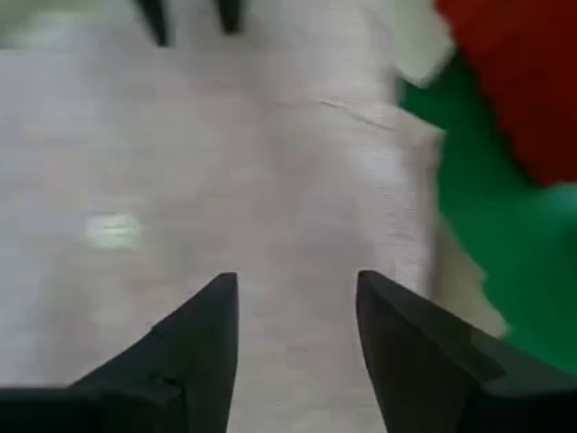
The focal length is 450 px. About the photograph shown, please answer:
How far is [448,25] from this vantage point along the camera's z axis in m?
0.415

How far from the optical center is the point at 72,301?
0.730ft

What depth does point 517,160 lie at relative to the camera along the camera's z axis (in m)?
0.422

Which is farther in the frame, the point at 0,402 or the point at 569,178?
the point at 569,178

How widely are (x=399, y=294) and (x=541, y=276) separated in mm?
369

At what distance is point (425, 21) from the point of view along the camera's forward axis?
41.6 cm

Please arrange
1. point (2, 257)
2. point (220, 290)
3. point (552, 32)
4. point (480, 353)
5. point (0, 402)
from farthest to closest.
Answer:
point (552, 32)
point (2, 257)
point (220, 290)
point (480, 353)
point (0, 402)

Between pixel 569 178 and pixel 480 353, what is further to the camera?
pixel 569 178

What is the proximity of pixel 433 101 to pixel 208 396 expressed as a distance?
0.390 meters

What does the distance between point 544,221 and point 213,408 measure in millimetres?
421

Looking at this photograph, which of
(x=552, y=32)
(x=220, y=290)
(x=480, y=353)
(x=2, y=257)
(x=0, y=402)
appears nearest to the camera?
(x=0, y=402)

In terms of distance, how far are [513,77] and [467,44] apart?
0.054 metres

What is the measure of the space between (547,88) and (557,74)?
0.013 m

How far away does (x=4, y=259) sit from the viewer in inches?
8.80

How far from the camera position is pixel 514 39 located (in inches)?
14.19

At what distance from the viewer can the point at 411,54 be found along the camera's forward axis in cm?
40.4

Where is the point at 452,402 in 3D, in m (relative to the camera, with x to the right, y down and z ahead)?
(0.026, 0.029, 0.071)

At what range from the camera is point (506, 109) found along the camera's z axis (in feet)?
1.306

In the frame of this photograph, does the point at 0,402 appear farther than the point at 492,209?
No

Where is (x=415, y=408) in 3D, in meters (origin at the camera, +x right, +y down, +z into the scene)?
(0.023, 0.036, 0.084)

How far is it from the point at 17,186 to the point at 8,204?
0.035 ft

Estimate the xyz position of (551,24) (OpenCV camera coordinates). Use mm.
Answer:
(187, -138, 329)

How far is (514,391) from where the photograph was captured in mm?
57
